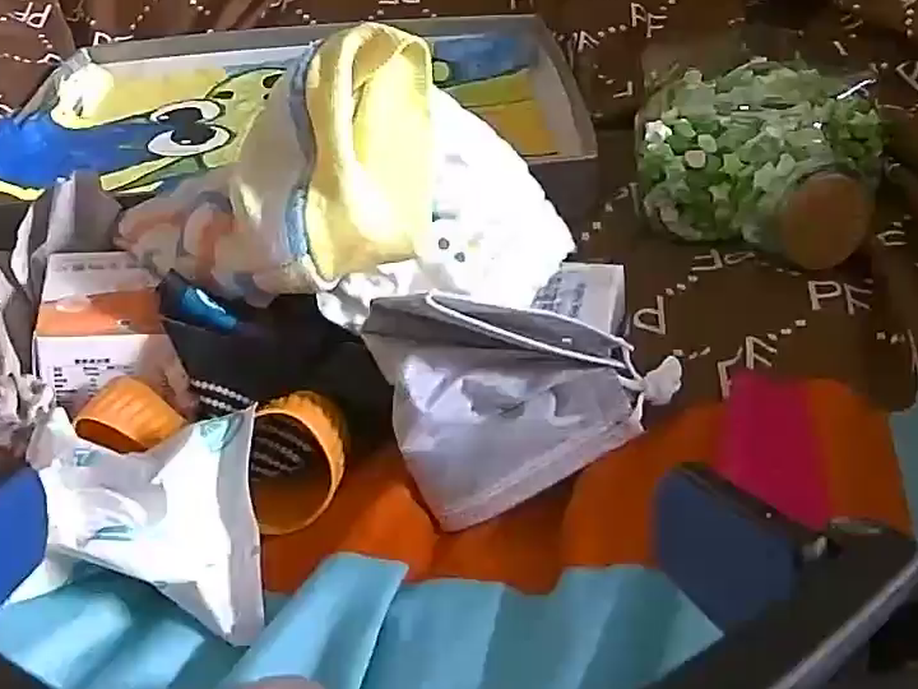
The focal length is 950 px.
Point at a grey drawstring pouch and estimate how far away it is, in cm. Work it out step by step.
Location: (504, 400)
Edge pixels: (394, 424), (618, 337)
Apparent span = √((618 - 394)² + (424 - 337)²) = 240 px
True span ≈ 8.6 cm
Depth = focal length × true span / apparent span = 950 × 8.6 / 240 = 34.0 cm
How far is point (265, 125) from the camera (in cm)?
38.2
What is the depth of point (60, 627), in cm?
27.1
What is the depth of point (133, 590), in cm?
28.7
